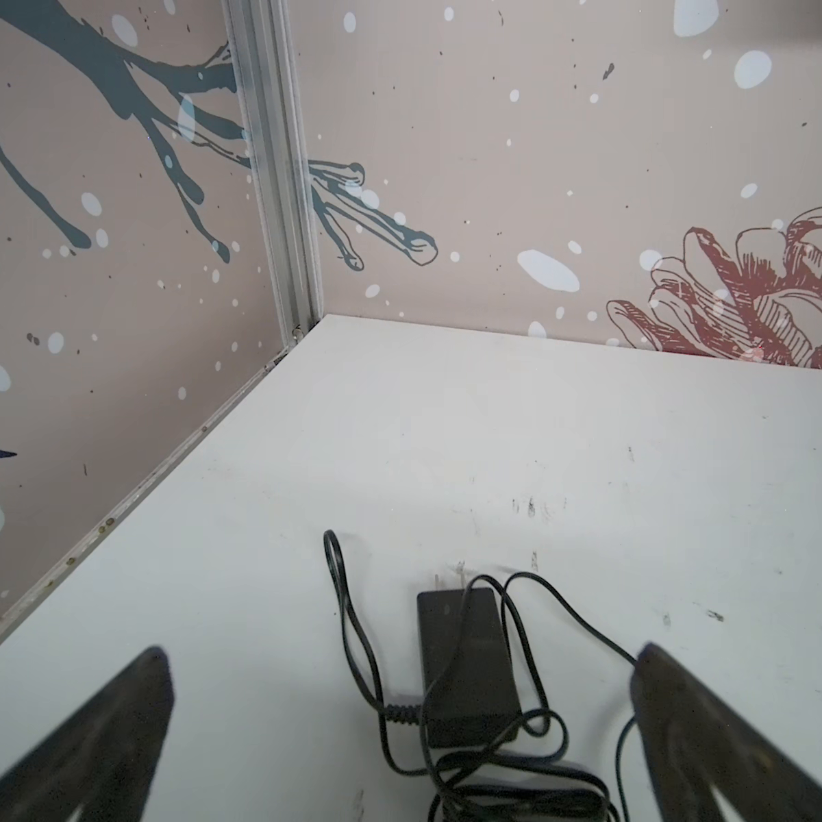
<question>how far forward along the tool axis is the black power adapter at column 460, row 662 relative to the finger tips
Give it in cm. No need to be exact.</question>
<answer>about 6 centimetres</answer>
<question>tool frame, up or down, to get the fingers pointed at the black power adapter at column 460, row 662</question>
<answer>down</answer>
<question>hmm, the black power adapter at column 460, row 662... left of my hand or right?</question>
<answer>right</answer>
